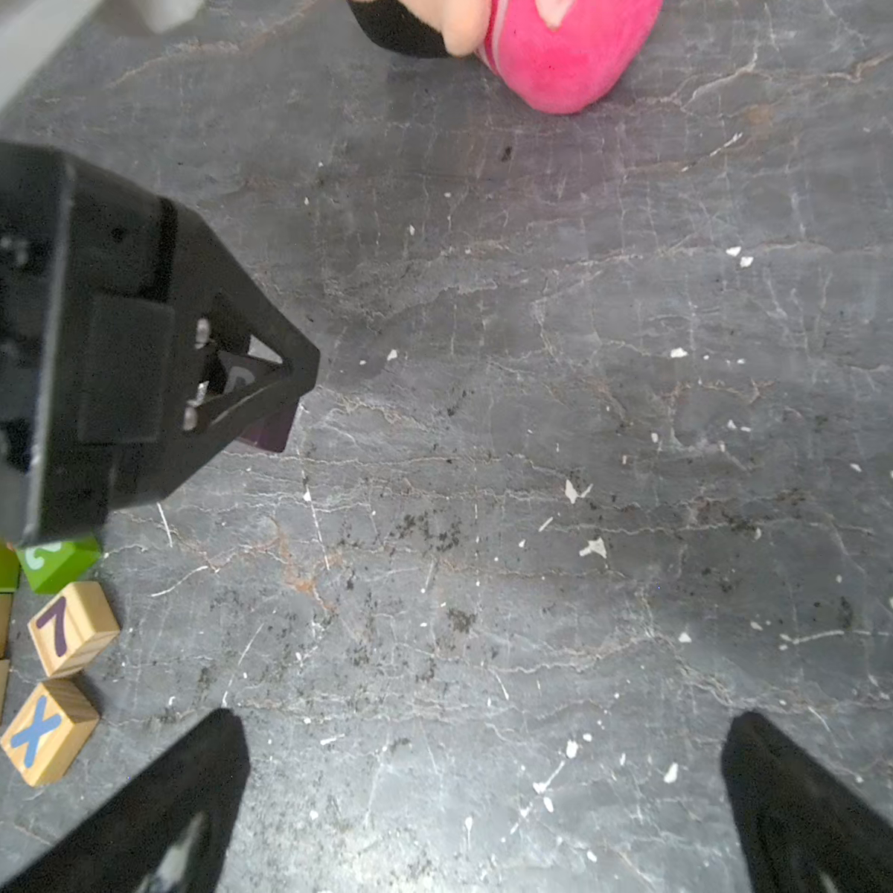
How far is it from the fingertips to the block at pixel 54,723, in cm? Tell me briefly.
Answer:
24.6 cm away.
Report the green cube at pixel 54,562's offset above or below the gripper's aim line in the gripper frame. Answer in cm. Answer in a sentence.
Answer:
Shift 7.0 cm down.
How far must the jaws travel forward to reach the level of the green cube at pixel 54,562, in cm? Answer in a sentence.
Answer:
I'd say 13.2 cm.
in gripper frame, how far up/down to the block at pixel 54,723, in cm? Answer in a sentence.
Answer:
Move 11.8 cm down.
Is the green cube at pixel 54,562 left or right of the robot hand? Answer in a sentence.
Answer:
It's left for the green cube at pixel 54,562.
